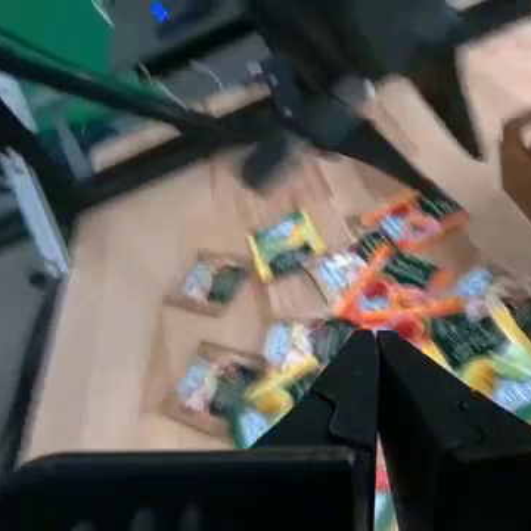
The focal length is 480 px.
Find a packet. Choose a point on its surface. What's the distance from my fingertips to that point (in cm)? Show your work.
Where the fingertips would meet: pixel (382, 347), depth ≈ 10.9 cm
Packet: pixel (286, 242), depth ≈ 45.5 cm
Forward = object depth - fingertip depth = 45.5 - 10.9 = 34.6 cm
Right of the fingertips ≈ -5.7 cm
Down from the fingertips ≈ -4.0 cm
Straight-line distance = √(forward² + right² + down²) = √(34.6² + (-5.7)² + (-4.0)²) = 35.3 cm
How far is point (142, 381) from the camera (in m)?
0.398
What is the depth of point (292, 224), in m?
0.470
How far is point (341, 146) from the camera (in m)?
0.239
